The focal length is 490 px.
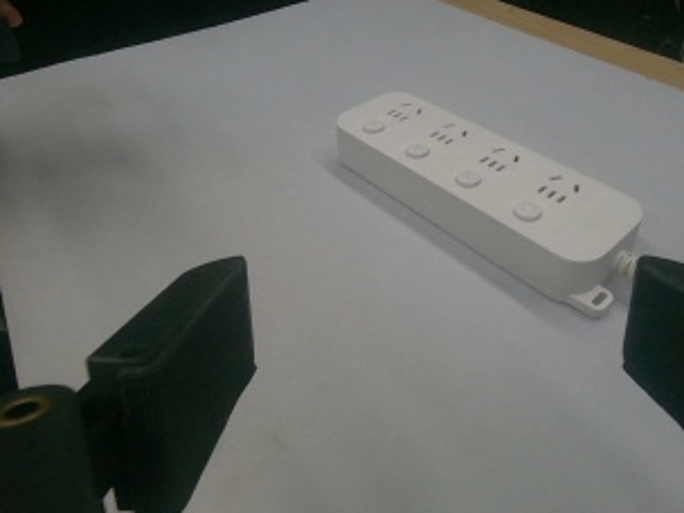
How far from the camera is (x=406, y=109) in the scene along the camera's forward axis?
33.9 cm

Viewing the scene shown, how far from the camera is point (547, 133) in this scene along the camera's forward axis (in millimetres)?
356

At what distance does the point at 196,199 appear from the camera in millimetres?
337

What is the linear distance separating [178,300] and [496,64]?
1.463 ft

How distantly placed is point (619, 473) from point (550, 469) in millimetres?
27

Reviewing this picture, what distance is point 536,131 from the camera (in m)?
0.36

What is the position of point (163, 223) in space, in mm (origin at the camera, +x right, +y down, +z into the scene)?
(-113, -21, 322)

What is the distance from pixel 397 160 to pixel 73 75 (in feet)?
1.24

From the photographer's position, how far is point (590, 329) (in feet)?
0.76

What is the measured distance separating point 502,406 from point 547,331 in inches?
1.91

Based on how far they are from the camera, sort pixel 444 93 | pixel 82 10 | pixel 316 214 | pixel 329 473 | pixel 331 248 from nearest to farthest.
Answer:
pixel 329 473 → pixel 331 248 → pixel 316 214 → pixel 444 93 → pixel 82 10

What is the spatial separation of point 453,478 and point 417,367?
5.2cm

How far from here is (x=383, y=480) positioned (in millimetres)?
193

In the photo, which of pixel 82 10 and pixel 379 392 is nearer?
pixel 379 392

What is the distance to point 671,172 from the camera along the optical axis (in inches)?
12.24

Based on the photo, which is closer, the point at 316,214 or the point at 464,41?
the point at 316,214

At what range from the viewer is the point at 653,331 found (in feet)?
0.28

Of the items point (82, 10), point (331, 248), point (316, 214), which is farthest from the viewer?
point (82, 10)

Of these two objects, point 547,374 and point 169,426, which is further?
point 547,374

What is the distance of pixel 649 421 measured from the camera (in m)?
0.20

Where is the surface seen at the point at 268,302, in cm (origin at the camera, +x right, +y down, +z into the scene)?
(-3.8, 2.5, 26.6)

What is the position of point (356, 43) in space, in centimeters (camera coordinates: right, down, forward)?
(1.6, -22.2, 50.8)

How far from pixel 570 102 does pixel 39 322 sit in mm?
399
